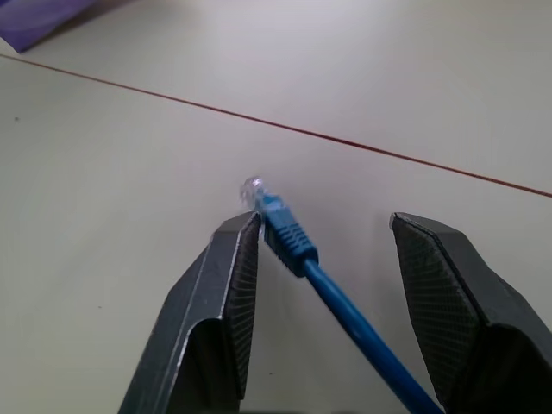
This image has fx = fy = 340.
Query: Taking depth into account, what's the distance between the spot at pixel (274, 222) and the spot at pixel (487, 272) (centimeters)?
Result: 5.4
Query: Give me the depth of the spot at pixel (213, 291). Give it in centimeters.
Result: 6.4
Query: i need the depth for the spot at pixel (487, 272)
Give it in centimeters.
Result: 6.6
Query: Please tell me the depth of the spot at pixel (448, 361) as seen from the camera. Give it in centimeters.
Result: 6.6
Query: Is the spot at pixel (274, 222) nearer to the camera than the spot at pixel (227, 389), or the other way round?
Result: spot at pixel (227, 389)
Query: So how far away from us is the spot at pixel (252, 331) in this picture (centimeters)?
Result: 8.4
